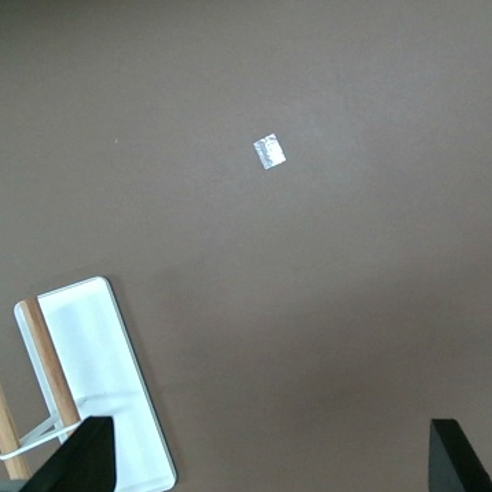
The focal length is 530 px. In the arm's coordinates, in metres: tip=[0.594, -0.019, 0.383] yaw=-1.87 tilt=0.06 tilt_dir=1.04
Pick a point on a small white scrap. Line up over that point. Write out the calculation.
Small white scrap: at (268, 153)
Spot straight below the gripper: (321, 258)
Error right in the picture ≈ -0.053 m
Error up in the picture ≈ 0.110 m
Picture right, in the arm's axes = (cos(yaw), sin(yaw)) = (cos(-1.87), sin(-1.87)) = (-0.295, -0.956)
Picture up, in the arm's axes = (-sin(yaw), cos(yaw)) = (0.956, -0.295)
Move = error right · picture right + error up · picture up = -0.053 · (-0.295, -0.956) + 0.110 · (0.956, -0.295) = (0.121, 0.018) m
New position = tip + move = (0.594, -0.019) + (0.121, 0.018) = (0.715, -0.001) m
Distance to move = √(0.121² + 0.018²) = 0.122 m
Lined up already (within 0.02 m)? 0.122 ≥ 0.02, so no
